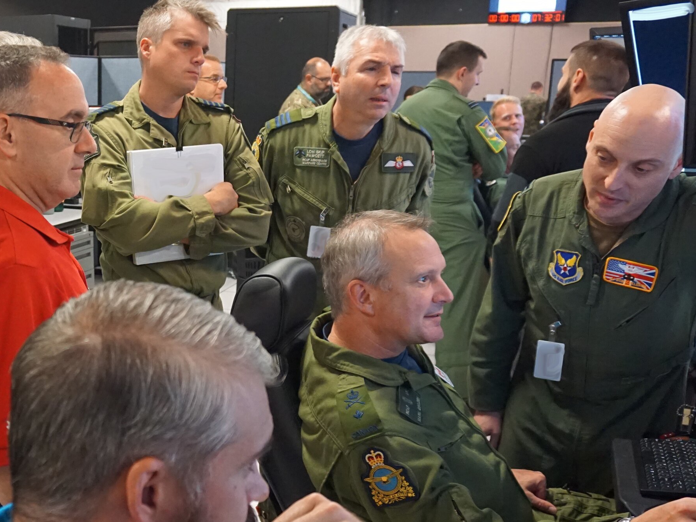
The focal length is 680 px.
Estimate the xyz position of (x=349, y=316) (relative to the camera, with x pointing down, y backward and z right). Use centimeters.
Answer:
(13, -159, 0)

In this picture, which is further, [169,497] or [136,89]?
[136,89]

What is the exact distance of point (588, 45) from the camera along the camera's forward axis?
2.70m

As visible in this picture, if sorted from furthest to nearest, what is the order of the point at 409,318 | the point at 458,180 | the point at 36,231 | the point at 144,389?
1. the point at 458,180
2. the point at 409,318
3. the point at 36,231
4. the point at 144,389

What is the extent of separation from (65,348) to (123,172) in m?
1.57

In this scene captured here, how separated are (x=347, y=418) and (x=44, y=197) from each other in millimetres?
741

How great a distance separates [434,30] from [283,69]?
5.55m

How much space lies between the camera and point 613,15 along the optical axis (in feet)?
29.7

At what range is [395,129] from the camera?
8.50ft

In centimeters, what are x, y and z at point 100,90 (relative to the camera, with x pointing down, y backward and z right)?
(-134, -532, -195)

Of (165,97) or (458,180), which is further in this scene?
(458,180)

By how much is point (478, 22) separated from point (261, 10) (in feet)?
18.9

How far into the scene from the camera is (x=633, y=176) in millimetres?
1608

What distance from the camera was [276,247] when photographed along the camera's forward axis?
8.50ft

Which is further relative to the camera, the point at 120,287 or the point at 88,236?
the point at 88,236

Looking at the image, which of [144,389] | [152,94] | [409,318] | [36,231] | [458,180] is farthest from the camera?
[458,180]

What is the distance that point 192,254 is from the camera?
216 cm

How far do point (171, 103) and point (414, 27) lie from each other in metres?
8.47

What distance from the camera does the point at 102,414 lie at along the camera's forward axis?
608 mm

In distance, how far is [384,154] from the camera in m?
2.52

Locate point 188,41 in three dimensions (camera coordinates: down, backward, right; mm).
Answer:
(-716, -2213, -520)

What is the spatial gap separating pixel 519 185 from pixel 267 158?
99 cm

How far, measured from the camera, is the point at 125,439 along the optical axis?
0.61 m
